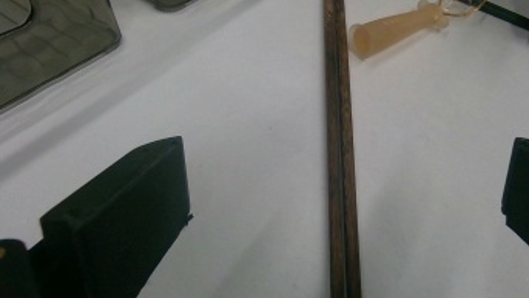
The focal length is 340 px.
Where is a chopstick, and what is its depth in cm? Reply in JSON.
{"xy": [343, 206], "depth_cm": 14.1}
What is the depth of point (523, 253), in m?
0.141
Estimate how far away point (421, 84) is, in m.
0.198
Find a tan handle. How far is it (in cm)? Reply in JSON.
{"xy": [377, 34], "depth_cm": 19.7}
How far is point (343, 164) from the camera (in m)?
0.154
